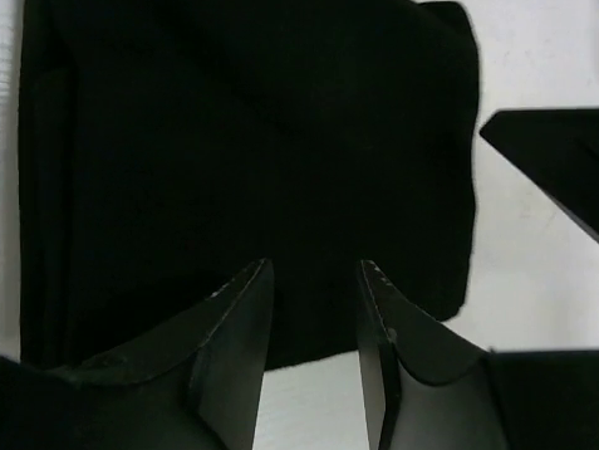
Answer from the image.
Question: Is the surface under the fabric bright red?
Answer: No, the surface is a pale whitish grey.

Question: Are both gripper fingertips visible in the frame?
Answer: Yes, both fingertips are visible near the bottom.

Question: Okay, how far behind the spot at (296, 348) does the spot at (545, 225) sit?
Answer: about 0.193 metres

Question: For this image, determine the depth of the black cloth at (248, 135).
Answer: about 0.186 metres

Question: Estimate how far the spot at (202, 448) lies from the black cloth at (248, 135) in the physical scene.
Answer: about 0.129 metres

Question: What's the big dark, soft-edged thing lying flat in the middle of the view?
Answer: It looks like a piece of folded cloth, possibly a garment.

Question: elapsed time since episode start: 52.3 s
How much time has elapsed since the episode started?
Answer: 52.3 s have elapsed since the episode started.

